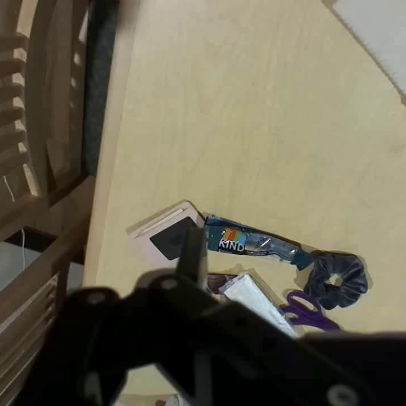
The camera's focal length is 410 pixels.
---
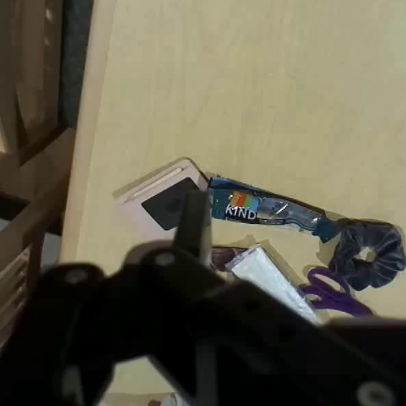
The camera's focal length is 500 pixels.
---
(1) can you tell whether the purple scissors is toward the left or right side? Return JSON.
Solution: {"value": "right"}
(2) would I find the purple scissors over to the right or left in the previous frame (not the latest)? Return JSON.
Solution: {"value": "right"}
